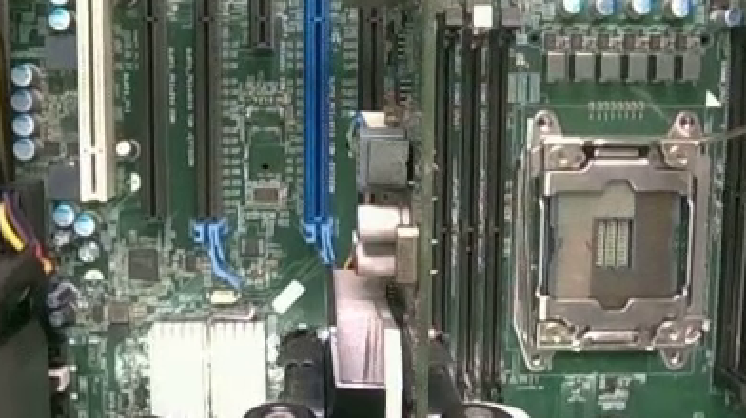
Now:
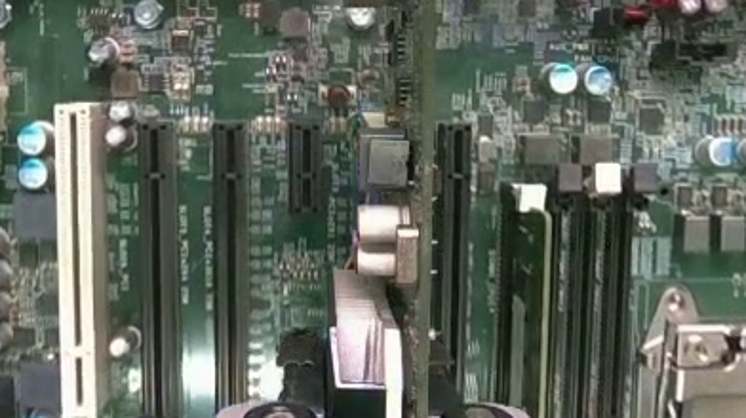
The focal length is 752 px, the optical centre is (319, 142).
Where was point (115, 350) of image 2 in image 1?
[120, 150]
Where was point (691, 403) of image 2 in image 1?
[557, 198]
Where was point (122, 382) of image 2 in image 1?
[126, 184]
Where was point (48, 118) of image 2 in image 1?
out of view
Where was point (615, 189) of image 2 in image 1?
[488, 24]
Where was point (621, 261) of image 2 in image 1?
[500, 88]
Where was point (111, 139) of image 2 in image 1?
out of view
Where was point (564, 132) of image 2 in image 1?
out of view
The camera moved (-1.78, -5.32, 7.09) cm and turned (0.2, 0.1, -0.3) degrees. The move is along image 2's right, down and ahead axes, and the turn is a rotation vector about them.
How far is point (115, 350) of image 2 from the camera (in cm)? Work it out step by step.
In image 1: (120, 150)
Lens distortion: small
Without the rotation = (120, 150) rotated by (-0.2, -0.1, 0.3) degrees = (119, 152)
Parallax in y = 152 − 350 = -198 px
Pixels from centre = 152 − 142 = 10 px
Depth = (focal length × move down − pixels from centre × move ahead) ÷ parallax = (752 × (-5.32) − 10 × 7.09) ÷ (-198) = (-4000.64 − 70.9) ÷ (-198) = -4071.54 ÷ (-198) = 20.6 cm
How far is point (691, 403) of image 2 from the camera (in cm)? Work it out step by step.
In image 1: (557, 198)
Lens distortion: small
Without the rotation = (557, 198) rotated by (-0.2, -0.1, 0.3) degrees = (555, 202)
Parallax in y = 202 − 403 = -201 px
Pixels from centre = 202 − 142 = 60 px
Depth = (focal length × move down − pixels from centre × move ahead) ÷ parallax = (752 × (-5.32) − 60 × 7.09) ÷ (-201) = (-4000.64 − 425.4) ÷ (-201) = -4426.04 ÷ (-201) = 22.0 cm
